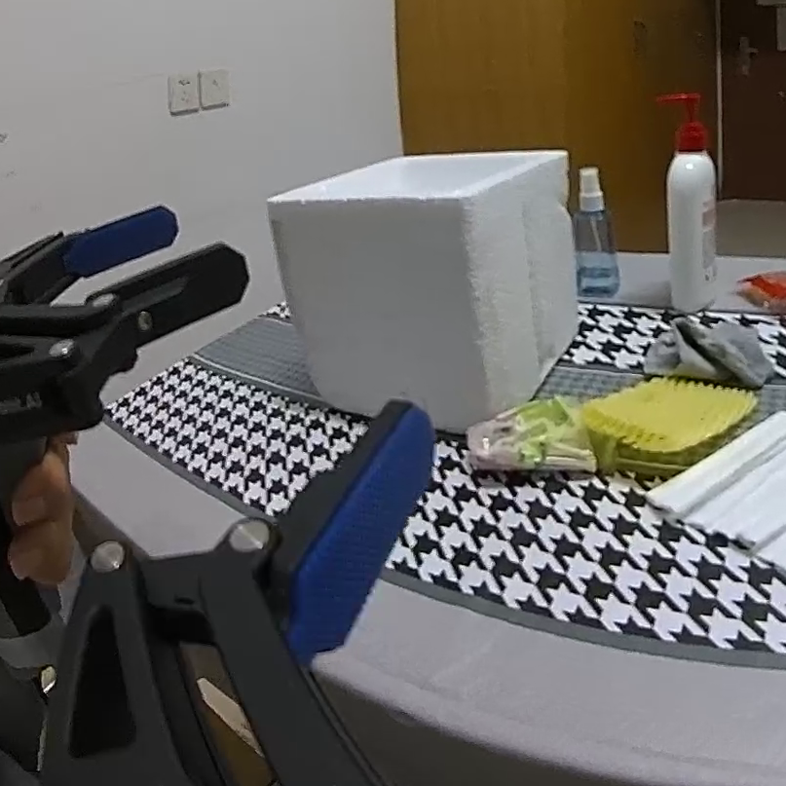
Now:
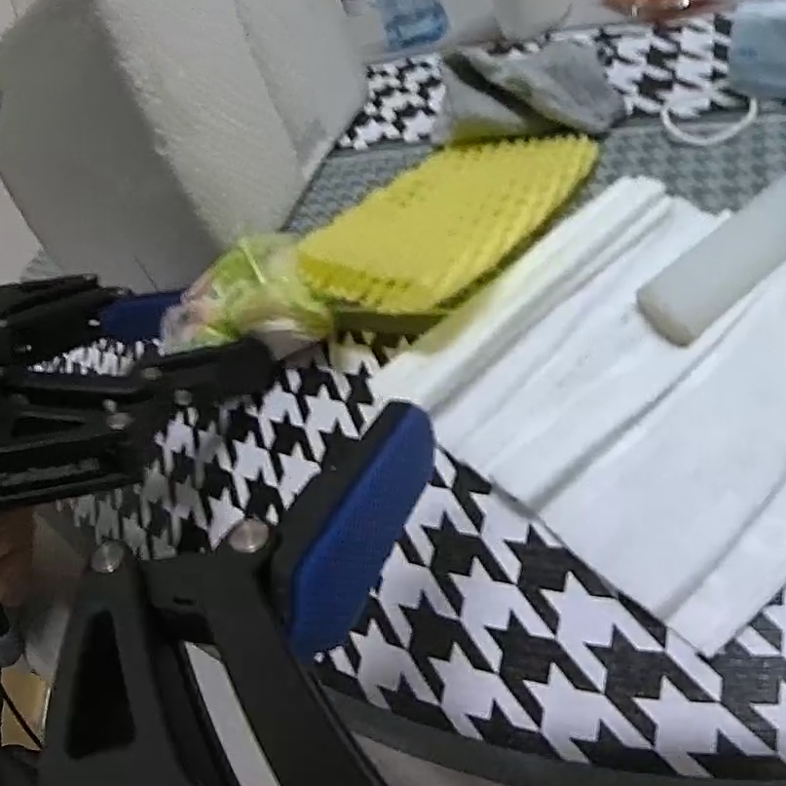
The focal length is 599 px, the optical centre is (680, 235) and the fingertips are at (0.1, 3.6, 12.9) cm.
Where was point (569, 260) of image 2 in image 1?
[758, 448]
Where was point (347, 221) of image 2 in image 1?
[611, 402]
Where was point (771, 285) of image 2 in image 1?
out of view
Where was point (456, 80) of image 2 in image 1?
[680, 337]
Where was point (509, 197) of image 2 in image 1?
[719, 413]
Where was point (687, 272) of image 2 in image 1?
out of view
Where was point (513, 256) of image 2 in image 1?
[720, 438]
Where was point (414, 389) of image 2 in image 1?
[679, 498]
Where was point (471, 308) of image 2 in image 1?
[703, 466]
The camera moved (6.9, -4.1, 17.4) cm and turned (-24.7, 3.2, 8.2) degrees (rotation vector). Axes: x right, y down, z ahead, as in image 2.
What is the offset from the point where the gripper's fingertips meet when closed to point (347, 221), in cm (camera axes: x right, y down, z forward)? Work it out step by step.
Match in image 1: (611, 402)
Lens distortion: too large to triangulate
Depth ~ 19.1 cm
Right of the camera ~ -12.0 cm
Down from the camera ~ -0.5 cm
From the fingertips = (right, down, depth) - fingertips = (-12.0, -0.5, 19.1) - (0.1, 3.6, 12.9) = (-12.1, -4.1, 6.2) cm
Between the fingers? no
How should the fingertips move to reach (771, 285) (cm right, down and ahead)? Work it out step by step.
Match in image 1: out of view, so can't triangulate
Depth ~ 16.8 cm
Right of the camera = (x - centre x) * depth / focal length = (771 - 680) * 16.8 / 599 = 2.6 cm
Down from the camera = (y - centre y) * depth / focal length = (285 - 235) * 16.8 / 599 = 1.4 cm
From the fingertips = (right, down, depth) - fingertips = (2.6, 1.4, 16.8) - (0.1, 3.6, 12.9) = (2.5, -2.2, 3.9) cm
Between the fingers? no
